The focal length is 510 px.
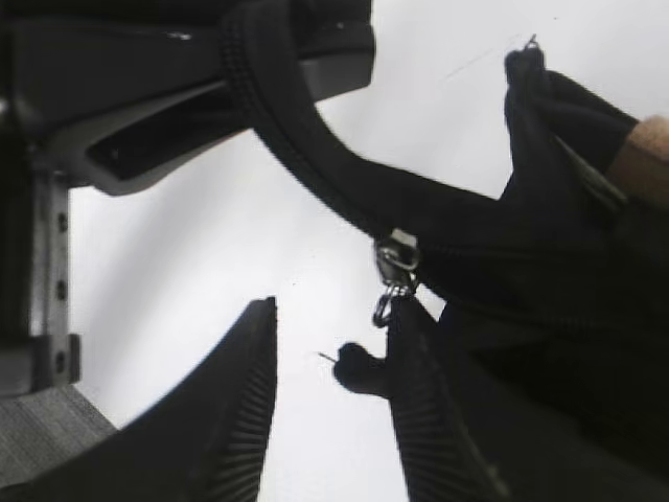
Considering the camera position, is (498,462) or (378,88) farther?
(378,88)

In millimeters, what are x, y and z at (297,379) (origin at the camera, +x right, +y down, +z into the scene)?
(-27, 99, 347)

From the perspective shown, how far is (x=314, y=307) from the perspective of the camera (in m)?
0.35

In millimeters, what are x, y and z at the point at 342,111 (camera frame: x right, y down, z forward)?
(4, -88, 375)

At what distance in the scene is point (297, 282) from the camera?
1.177ft

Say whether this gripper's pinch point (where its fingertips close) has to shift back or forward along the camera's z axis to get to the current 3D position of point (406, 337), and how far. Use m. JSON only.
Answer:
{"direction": "back", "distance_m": 0.024}

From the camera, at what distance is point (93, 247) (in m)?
0.44

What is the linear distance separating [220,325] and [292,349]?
6.4 cm

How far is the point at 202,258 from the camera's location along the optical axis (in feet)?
1.30

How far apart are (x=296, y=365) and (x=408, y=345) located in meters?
0.27

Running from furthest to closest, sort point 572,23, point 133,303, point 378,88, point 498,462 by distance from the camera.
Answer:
point 133,303, point 378,88, point 572,23, point 498,462

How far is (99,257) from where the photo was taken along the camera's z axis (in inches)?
17.28

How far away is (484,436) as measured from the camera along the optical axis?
0.07 meters

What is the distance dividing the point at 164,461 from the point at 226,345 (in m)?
0.03

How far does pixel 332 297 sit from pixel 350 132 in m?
0.12

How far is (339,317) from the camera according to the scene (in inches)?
13.47

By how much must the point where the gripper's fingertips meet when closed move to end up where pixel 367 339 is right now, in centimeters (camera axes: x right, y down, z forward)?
(2.1, 4.4, 21.0)

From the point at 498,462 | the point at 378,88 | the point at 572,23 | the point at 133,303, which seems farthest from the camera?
the point at 133,303

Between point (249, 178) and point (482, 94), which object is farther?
point (249, 178)

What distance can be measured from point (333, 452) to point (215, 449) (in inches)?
11.29

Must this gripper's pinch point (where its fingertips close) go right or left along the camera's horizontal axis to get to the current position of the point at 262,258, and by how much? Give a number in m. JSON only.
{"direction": "left", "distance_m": 0.053}

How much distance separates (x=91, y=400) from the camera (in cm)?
42.1

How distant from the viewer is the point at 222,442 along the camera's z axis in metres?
0.07

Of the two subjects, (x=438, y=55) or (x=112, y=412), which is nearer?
(x=438, y=55)

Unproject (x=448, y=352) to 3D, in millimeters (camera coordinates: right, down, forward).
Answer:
(20, 21, 91)

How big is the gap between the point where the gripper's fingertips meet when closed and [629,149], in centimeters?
9.9
